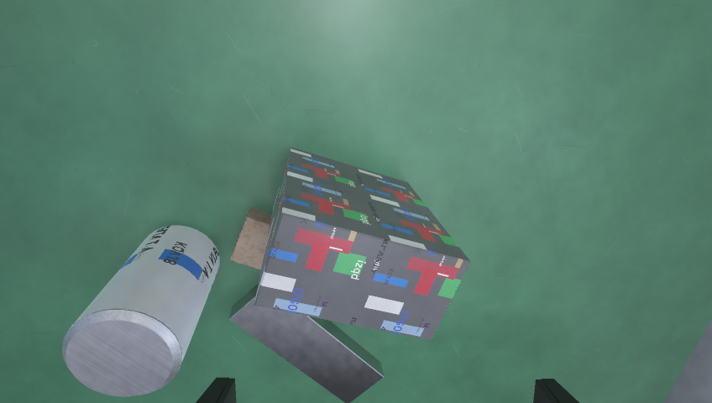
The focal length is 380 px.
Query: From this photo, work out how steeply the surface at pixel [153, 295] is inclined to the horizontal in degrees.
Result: 90
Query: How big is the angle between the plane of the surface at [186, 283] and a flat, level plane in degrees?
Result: 90
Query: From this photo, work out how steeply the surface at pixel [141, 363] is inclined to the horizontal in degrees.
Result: 0
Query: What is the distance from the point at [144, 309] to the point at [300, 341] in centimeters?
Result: 17
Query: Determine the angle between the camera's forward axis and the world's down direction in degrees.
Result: 23
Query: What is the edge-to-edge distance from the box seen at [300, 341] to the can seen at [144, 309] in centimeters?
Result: 3
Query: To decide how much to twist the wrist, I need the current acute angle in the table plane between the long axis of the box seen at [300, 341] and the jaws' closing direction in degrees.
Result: 48
